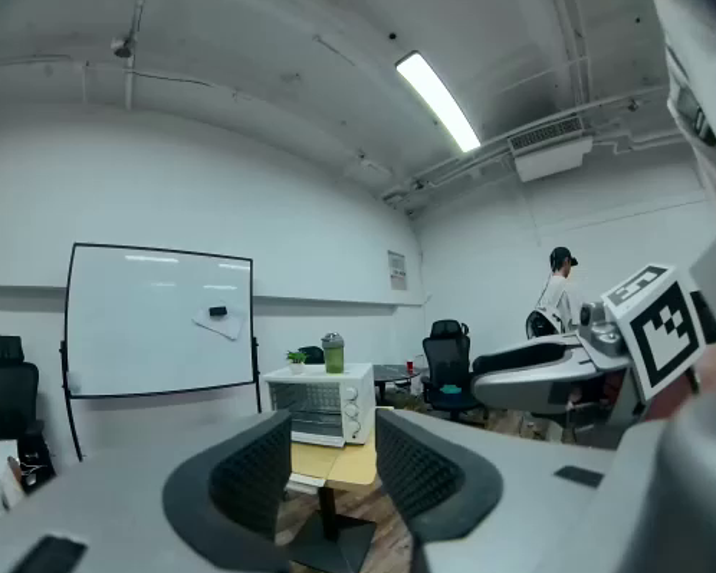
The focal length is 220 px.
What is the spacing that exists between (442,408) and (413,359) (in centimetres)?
148.2

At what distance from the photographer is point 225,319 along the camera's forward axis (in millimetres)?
1285

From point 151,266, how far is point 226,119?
1.597m

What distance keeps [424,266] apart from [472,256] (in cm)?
85.0

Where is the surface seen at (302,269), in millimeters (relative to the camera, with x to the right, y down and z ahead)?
(-529, -171, 2033)

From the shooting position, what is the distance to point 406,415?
9.7 cm

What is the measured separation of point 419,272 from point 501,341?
1714 millimetres

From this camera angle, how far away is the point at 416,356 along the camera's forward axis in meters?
3.386

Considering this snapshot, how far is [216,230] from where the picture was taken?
1486 mm

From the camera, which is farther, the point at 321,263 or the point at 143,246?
the point at 321,263

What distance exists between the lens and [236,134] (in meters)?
1.735

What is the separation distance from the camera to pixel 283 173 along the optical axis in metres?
2.084

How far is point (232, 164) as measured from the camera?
166.5 centimetres

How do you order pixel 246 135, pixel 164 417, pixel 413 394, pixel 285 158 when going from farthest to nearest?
pixel 413 394 → pixel 285 158 → pixel 246 135 → pixel 164 417

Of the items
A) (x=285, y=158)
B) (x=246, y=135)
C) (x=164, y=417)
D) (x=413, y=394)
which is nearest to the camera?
(x=164, y=417)

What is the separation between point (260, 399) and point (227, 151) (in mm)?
2210

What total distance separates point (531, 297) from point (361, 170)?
280.6cm

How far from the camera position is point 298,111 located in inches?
69.36

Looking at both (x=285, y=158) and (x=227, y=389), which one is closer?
(x=227, y=389)

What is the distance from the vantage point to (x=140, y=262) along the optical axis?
94.5 centimetres

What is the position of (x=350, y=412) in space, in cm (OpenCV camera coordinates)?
(-2.1, 45.2, 70.1)

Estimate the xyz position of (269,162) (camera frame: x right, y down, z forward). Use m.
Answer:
(-0.875, -1.292, 1.969)
